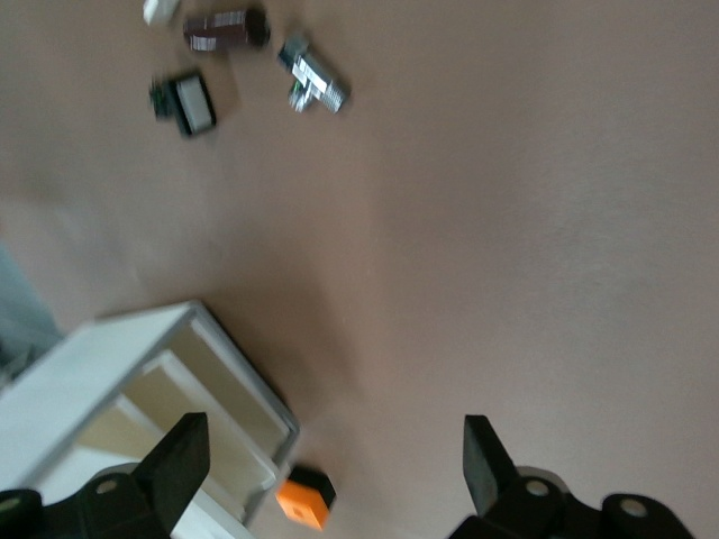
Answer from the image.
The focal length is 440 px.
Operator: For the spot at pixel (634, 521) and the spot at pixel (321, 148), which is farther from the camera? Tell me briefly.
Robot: The spot at pixel (321, 148), it's more distant.
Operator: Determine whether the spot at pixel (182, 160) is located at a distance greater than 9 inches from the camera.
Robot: yep
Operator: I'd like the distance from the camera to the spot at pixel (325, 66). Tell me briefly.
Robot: Somewhere near 13.0 inches.
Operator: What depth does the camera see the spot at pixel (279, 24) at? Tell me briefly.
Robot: Estimated at 12.7 inches.
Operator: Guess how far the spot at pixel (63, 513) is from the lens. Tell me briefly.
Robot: About 4.0 inches.
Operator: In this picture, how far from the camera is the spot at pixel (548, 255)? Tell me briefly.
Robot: The camera is 13.7 inches from the spot at pixel (548, 255).
